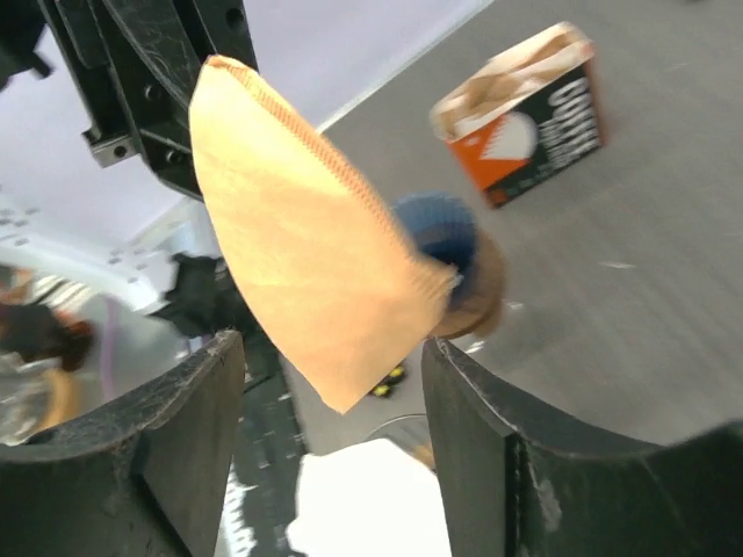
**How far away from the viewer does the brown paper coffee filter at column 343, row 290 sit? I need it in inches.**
7.1 in.

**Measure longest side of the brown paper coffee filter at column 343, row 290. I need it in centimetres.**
11.3 cm.

